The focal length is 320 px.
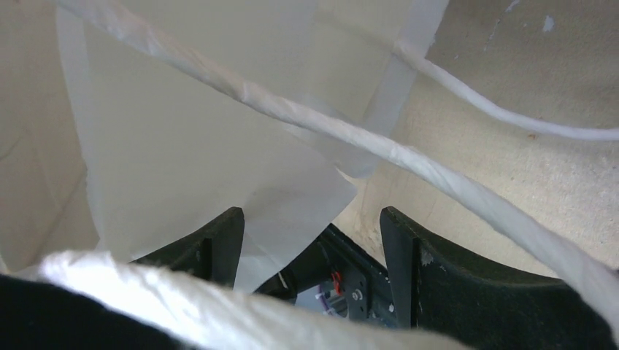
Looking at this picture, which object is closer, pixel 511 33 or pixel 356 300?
pixel 511 33

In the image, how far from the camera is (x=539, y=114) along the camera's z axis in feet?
0.54

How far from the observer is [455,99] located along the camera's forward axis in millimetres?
207

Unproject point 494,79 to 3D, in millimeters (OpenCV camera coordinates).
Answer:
(104, -58, 181)

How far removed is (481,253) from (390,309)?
0.512 ft

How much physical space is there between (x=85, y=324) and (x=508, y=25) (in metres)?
0.21

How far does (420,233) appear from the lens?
0.11 meters

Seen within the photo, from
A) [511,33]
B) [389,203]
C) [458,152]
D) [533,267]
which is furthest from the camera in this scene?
[389,203]

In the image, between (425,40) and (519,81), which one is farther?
(425,40)

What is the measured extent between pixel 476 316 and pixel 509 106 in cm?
15.6

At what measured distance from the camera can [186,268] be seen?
82mm

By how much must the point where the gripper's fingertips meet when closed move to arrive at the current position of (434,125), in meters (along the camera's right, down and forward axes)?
(0.088, -0.055, 0.079)

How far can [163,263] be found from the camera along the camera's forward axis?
0.08m

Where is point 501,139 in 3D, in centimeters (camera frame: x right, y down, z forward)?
(11.1, -2.4, 18.7)

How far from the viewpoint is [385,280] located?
1.117 ft

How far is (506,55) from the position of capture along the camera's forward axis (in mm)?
171

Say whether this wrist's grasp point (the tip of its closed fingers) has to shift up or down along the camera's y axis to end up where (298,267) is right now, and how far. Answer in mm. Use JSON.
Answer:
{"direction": "down", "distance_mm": 97}

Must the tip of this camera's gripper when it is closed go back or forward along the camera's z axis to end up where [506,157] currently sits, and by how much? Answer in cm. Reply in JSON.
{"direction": "forward", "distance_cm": 3.8}

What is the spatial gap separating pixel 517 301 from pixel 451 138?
18.8cm

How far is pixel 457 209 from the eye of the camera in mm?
231

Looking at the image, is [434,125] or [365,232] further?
[365,232]

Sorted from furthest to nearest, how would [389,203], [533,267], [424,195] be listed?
1. [389,203]
2. [424,195]
3. [533,267]

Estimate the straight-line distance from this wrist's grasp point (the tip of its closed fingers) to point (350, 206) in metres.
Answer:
0.23

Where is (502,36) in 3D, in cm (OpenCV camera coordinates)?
(10.2, -7.8, 17.0)

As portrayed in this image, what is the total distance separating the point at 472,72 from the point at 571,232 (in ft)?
0.35

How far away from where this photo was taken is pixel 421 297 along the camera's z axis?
0.09m

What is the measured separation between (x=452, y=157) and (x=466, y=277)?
0.563ft
